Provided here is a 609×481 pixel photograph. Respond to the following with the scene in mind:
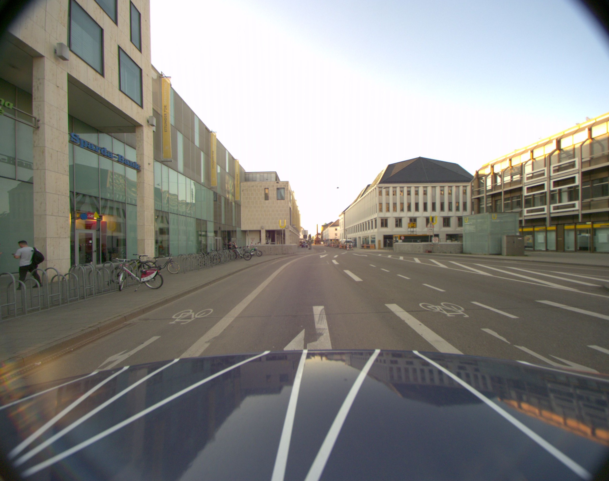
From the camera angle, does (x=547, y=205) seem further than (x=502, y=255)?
Yes

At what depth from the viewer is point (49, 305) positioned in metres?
6.08

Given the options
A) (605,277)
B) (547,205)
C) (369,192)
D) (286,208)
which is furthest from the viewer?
(369,192)

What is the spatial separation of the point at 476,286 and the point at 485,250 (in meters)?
18.5

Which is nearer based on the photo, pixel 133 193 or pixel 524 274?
pixel 524 274

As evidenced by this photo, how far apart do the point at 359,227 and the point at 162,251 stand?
46.3 metres

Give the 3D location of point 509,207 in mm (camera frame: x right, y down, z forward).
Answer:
(29387, -5093, 30751)

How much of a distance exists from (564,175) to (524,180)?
3.78 m

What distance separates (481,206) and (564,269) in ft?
88.3

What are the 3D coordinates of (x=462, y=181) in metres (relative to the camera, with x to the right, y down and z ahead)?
(31.75, -12.41, 43.32)

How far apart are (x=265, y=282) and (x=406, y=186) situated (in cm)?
4290

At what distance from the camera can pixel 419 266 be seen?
1219cm

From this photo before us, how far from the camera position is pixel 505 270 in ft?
34.3

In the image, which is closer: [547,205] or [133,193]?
[133,193]

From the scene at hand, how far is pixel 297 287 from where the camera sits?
7717 millimetres

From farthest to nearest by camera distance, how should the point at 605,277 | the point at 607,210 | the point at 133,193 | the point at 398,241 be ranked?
the point at 398,241
the point at 607,210
the point at 133,193
the point at 605,277

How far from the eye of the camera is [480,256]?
18.4m

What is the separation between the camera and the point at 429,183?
4327cm

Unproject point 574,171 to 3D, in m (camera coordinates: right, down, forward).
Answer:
(26.33, -6.96, 20.93)

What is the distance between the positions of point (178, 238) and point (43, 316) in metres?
19.2

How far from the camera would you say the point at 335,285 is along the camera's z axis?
777cm

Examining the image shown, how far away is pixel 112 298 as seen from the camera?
6599mm

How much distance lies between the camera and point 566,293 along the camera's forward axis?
5717 mm
